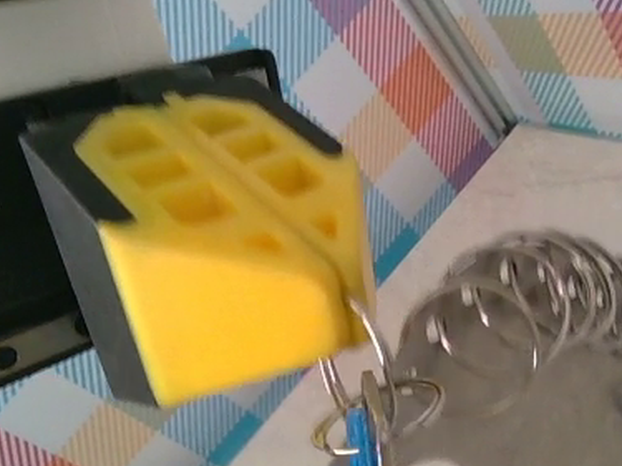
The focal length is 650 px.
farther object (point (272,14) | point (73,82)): point (272,14)
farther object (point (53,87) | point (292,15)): point (292,15)
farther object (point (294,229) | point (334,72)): point (334,72)
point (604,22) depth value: 645 millimetres
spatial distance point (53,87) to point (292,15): 683 millimetres
